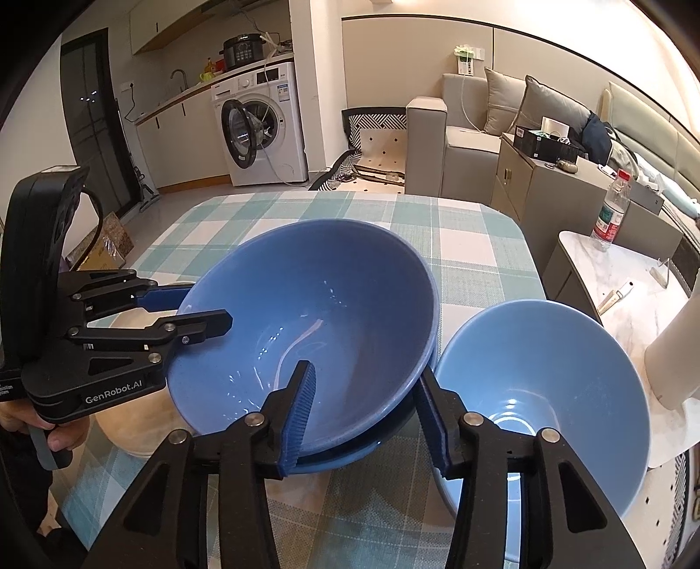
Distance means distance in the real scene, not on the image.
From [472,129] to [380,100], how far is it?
70.0cm

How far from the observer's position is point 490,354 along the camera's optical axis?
17.0 centimetres

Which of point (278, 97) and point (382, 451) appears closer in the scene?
point (382, 451)

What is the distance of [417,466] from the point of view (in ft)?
0.57

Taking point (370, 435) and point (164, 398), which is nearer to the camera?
point (370, 435)

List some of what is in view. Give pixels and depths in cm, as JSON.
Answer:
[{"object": "large blue bowl", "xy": [316, 315], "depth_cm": 21.1}, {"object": "smaller light blue bowl", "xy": [541, 394], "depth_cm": 17.3}]

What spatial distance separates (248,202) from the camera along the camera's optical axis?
19.24 inches

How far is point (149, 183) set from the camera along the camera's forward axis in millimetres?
1826

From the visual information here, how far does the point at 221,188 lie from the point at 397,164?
4.523ft

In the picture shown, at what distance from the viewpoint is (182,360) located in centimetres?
13.6

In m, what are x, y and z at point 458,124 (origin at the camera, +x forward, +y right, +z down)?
(1.403, 0.635, -1.178)

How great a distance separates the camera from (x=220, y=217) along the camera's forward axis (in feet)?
1.50

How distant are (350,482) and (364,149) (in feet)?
7.03

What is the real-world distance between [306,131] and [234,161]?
0.57 m

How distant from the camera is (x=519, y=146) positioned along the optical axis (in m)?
0.60

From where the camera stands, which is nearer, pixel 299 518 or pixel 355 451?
pixel 355 451

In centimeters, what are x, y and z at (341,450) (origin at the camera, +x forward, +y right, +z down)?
(10.0, -0.9, 6.2)

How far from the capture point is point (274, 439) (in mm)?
70
